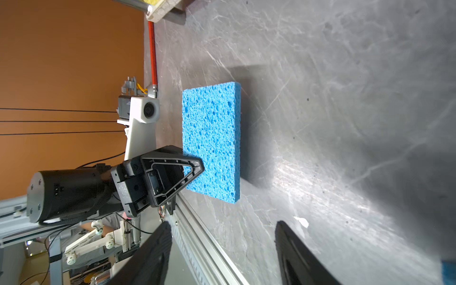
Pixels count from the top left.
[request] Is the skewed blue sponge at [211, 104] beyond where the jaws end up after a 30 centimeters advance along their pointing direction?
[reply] no
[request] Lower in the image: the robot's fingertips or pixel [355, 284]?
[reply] In the image, pixel [355, 284] appears lower than the robot's fingertips.
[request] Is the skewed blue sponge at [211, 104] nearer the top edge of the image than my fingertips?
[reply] Yes.
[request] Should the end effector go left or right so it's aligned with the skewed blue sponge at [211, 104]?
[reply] Left, as far as I can tell.
